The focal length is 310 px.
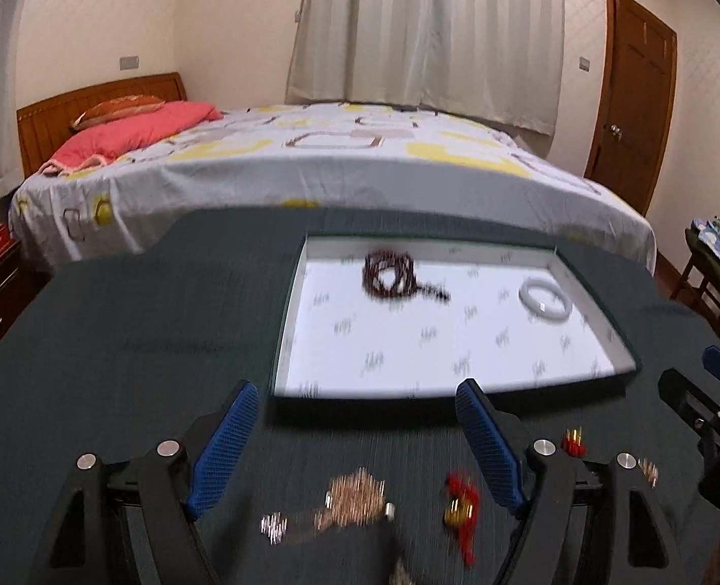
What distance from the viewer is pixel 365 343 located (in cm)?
26.4

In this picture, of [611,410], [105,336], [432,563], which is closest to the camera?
[432,563]

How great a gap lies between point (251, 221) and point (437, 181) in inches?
13.05

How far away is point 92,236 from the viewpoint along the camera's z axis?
614 millimetres

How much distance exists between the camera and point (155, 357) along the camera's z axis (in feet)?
0.77

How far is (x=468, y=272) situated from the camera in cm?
35.6

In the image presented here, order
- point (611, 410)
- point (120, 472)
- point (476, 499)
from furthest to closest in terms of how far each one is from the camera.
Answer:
1. point (611, 410)
2. point (476, 499)
3. point (120, 472)

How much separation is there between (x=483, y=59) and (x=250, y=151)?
5.244ft

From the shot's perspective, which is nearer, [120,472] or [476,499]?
[120,472]

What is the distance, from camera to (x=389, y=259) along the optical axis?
1.151ft

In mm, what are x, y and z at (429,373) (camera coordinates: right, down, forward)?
(56, 64, 240)

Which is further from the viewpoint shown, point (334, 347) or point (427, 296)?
point (427, 296)

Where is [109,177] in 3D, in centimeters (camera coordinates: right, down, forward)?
(-63.6, -30.1, 56.7)

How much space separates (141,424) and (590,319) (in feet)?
1.48

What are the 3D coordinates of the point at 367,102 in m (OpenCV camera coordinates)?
(0.045, -1.116, 1.601)

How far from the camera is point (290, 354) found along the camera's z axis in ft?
0.81

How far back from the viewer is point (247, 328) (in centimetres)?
27.2

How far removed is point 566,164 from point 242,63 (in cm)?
228.5

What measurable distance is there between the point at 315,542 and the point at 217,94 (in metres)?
2.32

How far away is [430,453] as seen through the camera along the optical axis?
18.6cm

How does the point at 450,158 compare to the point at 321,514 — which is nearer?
the point at 321,514

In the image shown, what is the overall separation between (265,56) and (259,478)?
7.125 ft

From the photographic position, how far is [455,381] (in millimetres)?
234
